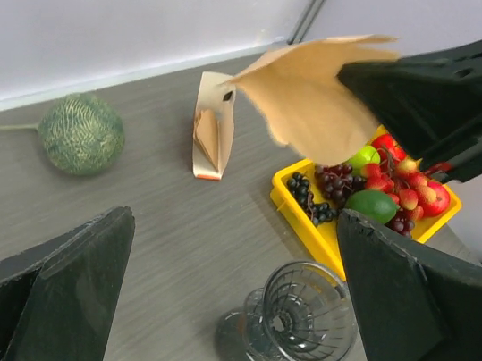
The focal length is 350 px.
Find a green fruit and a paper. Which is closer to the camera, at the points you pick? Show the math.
Green fruit: at (376, 205), depth ≈ 59.5 cm
Paper: at (314, 115), depth ≈ 24.5 cm
Compare the depths: 24.5 < 59.5
Closer to the camera: paper
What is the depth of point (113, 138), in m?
0.507
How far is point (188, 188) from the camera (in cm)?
61.4
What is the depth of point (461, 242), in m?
0.769
